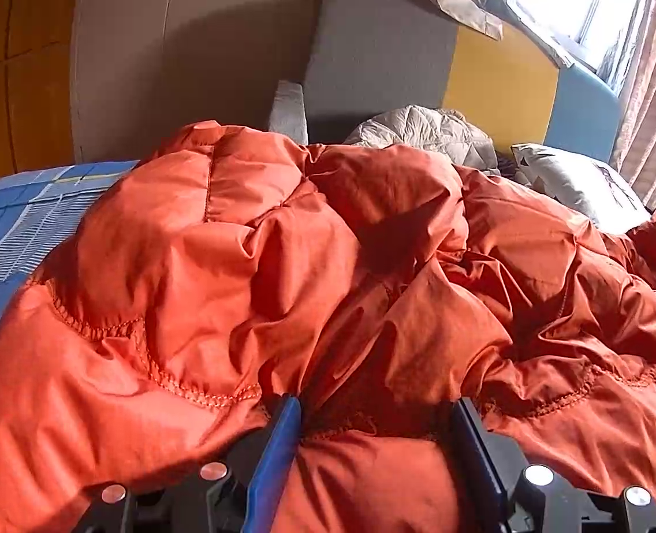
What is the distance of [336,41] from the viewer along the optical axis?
0.778 meters

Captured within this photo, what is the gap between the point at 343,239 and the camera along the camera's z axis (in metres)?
0.153

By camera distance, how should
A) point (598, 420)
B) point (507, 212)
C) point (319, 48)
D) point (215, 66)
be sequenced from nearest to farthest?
point (598, 420)
point (507, 212)
point (319, 48)
point (215, 66)

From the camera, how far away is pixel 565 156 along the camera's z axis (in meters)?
0.721

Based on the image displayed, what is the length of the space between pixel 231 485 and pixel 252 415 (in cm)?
4.0

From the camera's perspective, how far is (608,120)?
3.028ft

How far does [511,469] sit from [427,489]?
0.079 feet

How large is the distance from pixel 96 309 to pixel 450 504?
13.4cm

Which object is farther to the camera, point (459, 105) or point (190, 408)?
point (459, 105)

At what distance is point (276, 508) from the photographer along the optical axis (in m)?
0.076

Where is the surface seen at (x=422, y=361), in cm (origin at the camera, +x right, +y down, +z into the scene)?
(3.2, 3.2, 11.5)

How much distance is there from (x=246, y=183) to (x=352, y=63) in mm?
819

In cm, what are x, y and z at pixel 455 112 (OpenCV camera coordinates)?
(32.7, -42.8, 85.8)

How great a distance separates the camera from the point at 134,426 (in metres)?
0.088

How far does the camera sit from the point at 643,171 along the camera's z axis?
1.083 meters

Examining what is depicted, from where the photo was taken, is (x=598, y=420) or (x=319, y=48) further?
(x=319, y=48)

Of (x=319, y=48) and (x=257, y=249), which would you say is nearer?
(x=257, y=249)

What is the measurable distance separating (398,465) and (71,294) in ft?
0.437

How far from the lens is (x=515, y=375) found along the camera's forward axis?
0.117m

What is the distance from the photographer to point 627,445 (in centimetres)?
7.7

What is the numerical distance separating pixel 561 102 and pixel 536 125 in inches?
5.54

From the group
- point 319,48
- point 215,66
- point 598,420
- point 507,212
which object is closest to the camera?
point 598,420

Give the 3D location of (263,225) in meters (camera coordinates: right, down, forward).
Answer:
(-0.026, -0.017, 0.139)
